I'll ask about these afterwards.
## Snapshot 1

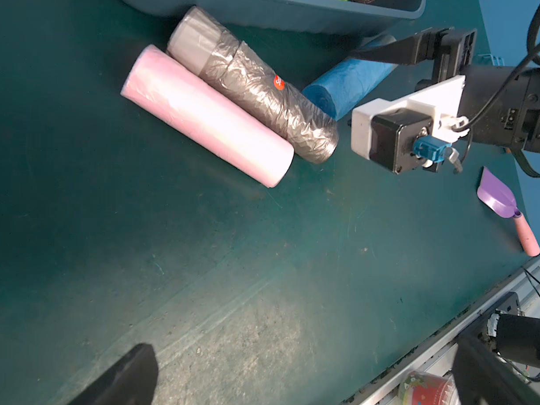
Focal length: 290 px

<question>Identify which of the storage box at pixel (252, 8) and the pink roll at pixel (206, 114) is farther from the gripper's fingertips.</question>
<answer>The storage box</answer>
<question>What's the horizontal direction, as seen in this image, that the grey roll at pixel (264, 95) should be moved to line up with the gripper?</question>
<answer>Right</answer>
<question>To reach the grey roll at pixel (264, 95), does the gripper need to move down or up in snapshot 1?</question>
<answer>Up</answer>
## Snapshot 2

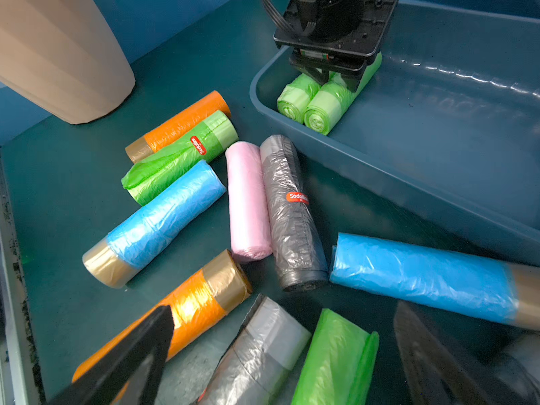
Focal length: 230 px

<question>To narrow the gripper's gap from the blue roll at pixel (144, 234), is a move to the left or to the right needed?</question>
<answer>Left</answer>
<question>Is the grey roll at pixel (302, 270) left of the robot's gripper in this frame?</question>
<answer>No</answer>
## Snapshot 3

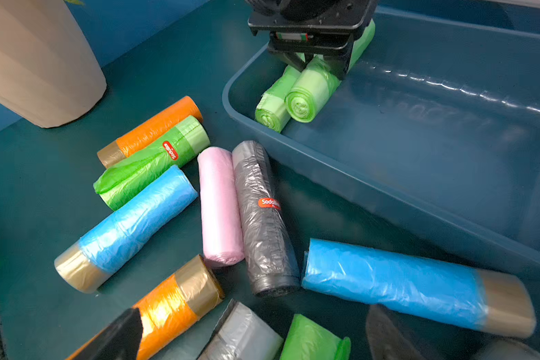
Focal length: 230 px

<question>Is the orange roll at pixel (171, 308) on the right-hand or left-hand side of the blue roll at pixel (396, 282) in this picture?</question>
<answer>Left</answer>
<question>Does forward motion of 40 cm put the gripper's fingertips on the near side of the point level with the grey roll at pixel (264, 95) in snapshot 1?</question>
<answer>No</answer>
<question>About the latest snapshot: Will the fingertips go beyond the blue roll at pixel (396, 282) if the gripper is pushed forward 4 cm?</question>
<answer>No</answer>
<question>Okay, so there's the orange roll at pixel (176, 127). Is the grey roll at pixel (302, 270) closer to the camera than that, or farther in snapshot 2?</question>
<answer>Closer</answer>
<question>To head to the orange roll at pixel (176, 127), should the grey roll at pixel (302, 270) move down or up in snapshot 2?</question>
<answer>Up</answer>
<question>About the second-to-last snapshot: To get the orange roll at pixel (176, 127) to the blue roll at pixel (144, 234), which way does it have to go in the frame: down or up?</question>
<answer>Down</answer>
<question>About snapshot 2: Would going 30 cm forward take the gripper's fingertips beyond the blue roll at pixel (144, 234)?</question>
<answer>Yes</answer>
